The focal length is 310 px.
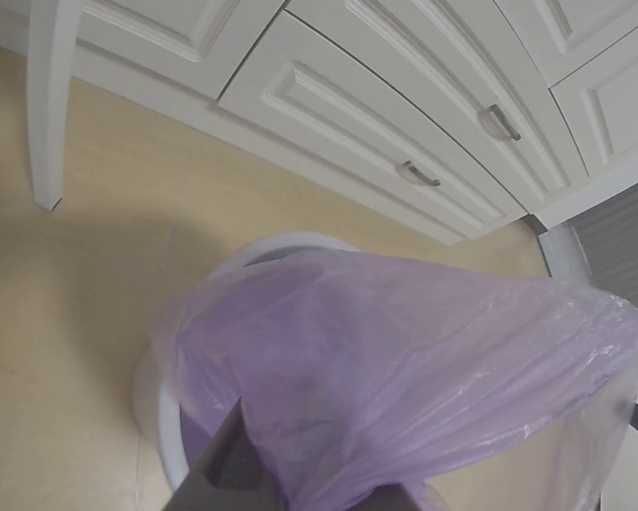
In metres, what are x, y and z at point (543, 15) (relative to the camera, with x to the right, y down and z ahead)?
(0.308, -0.300, 0.292)

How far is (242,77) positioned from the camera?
0.384m

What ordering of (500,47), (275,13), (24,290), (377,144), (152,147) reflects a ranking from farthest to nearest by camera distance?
(377,144), (152,147), (500,47), (275,13), (24,290)

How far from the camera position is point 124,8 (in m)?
0.267

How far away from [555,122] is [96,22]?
2.454ft

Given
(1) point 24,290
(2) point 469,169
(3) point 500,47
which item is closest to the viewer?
(1) point 24,290

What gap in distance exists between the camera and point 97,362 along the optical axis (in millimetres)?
293

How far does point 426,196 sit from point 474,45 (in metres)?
0.367

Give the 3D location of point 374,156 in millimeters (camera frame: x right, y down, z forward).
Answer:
(104, -178, 555)

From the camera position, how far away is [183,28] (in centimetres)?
30.7

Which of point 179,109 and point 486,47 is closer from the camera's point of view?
point 486,47

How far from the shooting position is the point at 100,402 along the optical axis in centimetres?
28.2

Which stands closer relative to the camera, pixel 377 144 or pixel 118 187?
pixel 118 187

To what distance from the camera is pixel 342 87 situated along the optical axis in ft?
1.350

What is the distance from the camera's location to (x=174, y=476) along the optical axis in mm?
115

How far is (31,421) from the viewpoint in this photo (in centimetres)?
22.5

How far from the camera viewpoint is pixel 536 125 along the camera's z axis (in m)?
0.475

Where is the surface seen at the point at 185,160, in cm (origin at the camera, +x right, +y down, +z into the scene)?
(-21.0, -14.7, 45.3)

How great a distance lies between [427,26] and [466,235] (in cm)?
65.2

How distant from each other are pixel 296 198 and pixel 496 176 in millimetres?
426

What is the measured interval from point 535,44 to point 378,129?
0.276 meters

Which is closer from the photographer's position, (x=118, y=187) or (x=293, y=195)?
(x=118, y=187)

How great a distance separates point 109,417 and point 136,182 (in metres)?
0.302
